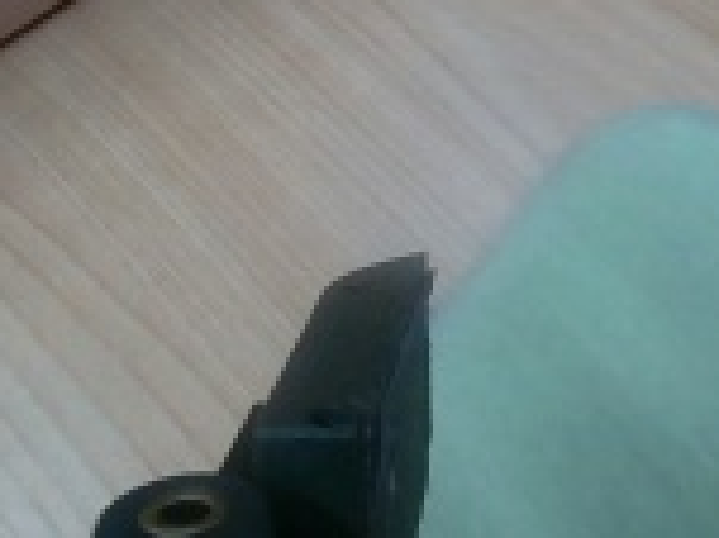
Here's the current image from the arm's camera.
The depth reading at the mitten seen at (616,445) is 7 in.
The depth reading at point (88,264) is 9 in.
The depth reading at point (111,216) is 9 in.
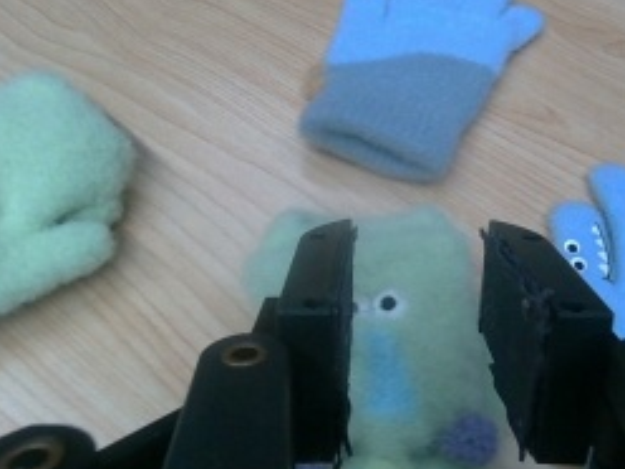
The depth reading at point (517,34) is 9 in.
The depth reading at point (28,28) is 10 in.
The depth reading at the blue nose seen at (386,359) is 6 in.
